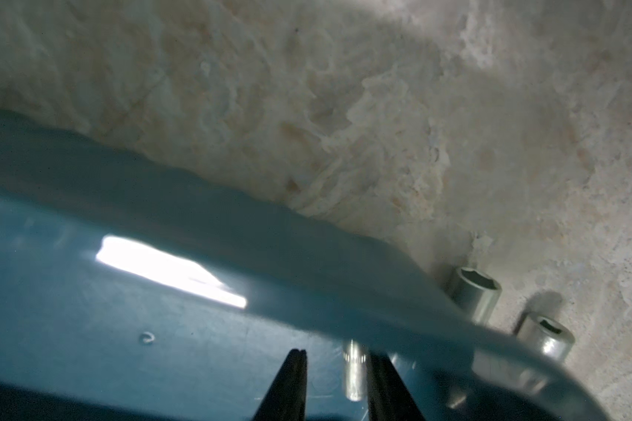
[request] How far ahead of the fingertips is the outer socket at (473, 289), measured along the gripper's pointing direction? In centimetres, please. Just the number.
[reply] 1.1
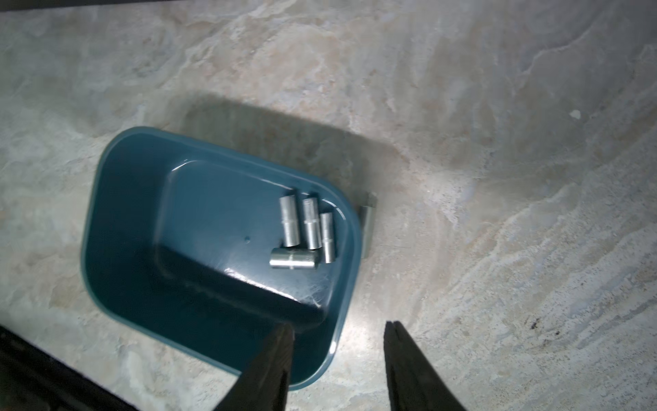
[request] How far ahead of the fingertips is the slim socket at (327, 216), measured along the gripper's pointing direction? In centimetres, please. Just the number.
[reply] 13.6
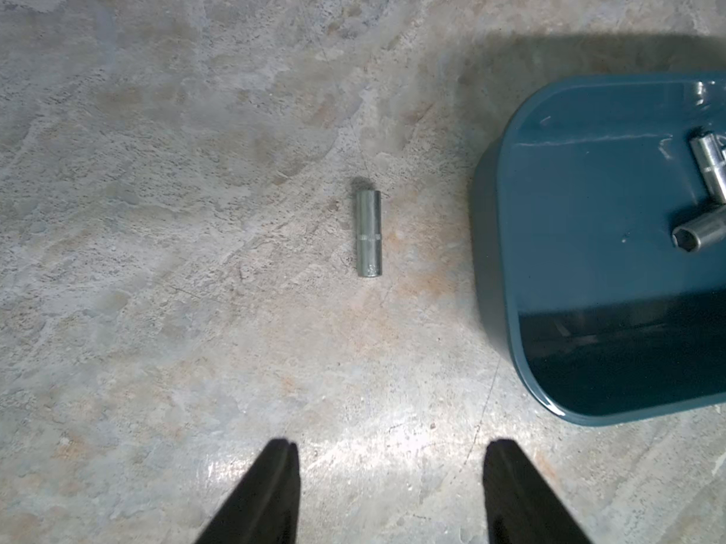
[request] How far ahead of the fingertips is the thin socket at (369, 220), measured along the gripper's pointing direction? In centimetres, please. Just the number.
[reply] 14.7
